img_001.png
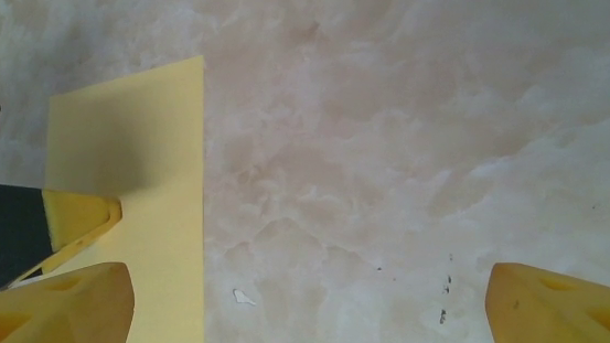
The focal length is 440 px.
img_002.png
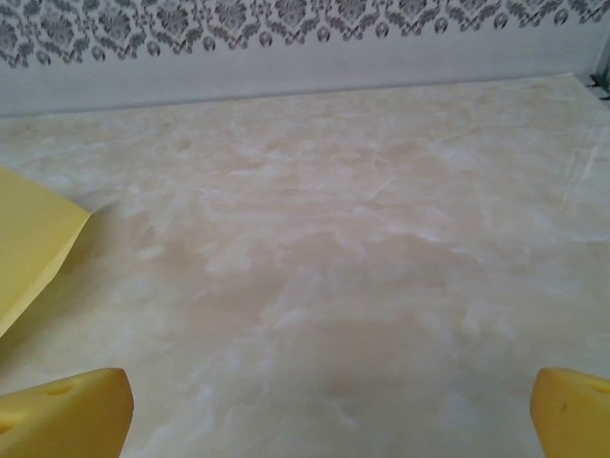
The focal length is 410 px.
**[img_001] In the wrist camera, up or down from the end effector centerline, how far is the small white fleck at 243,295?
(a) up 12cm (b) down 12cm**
b

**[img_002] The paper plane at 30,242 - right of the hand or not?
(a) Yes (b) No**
b

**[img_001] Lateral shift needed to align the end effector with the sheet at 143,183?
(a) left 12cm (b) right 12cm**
a

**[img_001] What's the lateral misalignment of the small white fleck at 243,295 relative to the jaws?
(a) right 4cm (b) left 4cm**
b

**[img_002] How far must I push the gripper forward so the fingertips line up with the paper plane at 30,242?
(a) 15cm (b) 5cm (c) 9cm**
a

